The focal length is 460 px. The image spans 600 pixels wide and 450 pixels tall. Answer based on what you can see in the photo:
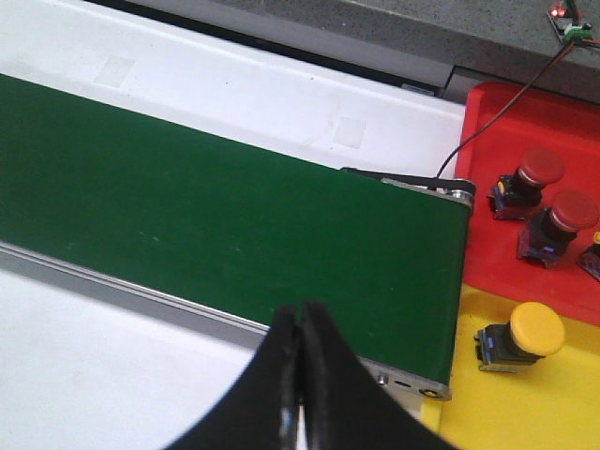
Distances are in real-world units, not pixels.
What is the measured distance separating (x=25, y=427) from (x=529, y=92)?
554 millimetres

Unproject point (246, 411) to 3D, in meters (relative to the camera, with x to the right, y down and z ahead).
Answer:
(-0.008, 0.029, 0.069)

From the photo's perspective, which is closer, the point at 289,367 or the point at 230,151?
the point at 289,367

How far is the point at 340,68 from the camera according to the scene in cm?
55.6

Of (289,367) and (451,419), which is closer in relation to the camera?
(289,367)

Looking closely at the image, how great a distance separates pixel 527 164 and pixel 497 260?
9.2 centimetres

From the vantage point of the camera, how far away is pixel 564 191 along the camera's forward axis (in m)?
0.383

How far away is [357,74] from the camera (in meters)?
0.554

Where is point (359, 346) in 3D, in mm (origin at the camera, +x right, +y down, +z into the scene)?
(43, 90, 315)

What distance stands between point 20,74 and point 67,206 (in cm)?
26.0

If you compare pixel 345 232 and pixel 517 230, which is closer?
pixel 345 232

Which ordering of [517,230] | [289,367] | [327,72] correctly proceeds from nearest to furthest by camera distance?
[289,367]
[517,230]
[327,72]

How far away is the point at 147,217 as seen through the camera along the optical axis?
355 millimetres

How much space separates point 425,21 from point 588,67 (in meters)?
0.162

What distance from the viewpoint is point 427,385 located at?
306mm

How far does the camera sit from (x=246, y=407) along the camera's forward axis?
2.77 inches

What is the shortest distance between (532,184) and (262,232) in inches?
9.36

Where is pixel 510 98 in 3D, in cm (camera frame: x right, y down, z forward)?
(23.5, -12.7, 51.2)

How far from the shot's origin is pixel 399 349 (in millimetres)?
316

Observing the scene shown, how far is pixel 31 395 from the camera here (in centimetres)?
35.2

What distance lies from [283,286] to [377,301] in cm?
6.8

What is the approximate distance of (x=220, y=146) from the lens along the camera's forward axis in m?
0.393

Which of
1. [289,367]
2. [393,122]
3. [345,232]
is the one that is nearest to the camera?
[289,367]
